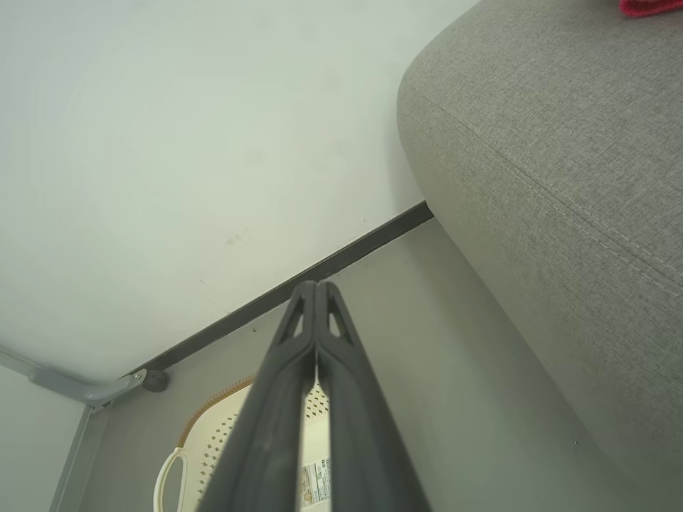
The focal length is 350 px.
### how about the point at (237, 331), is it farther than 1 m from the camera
No

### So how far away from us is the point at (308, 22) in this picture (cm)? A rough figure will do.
49 cm

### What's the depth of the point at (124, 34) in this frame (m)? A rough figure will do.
0.47 m

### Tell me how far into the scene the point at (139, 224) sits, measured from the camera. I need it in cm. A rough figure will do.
64 cm

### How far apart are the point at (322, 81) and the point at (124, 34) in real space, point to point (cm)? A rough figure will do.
27 cm

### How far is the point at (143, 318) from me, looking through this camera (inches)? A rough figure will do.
31 in

